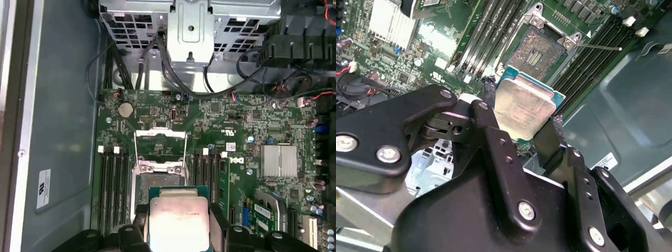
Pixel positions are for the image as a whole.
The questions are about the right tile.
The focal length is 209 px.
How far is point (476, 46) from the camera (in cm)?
24.5
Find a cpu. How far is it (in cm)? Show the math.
Pixel: (525, 107)
Endpoints: (495, 92), (546, 121)
Size in pixels = sqrt((546 - 495)^2 + (121 - 92)^2) = 59 px
Actual size: about 4.2 cm
Distance from the camera = focal length * actual size / size in pixels = 209 * 4.2 / 59 = 14.9 cm
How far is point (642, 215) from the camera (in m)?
0.093
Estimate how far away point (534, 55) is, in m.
0.249
